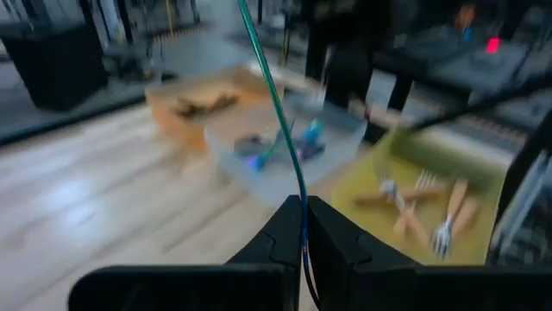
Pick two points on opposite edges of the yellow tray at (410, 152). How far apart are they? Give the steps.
Real span ≈ 21.4 cm
Edge pixels: (351, 170), (492, 226)
Span in pixels = √((492 − 351)² + (226 − 170)²) = 152 px
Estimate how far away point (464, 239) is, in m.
0.400
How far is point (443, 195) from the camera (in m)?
0.467
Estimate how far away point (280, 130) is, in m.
0.595
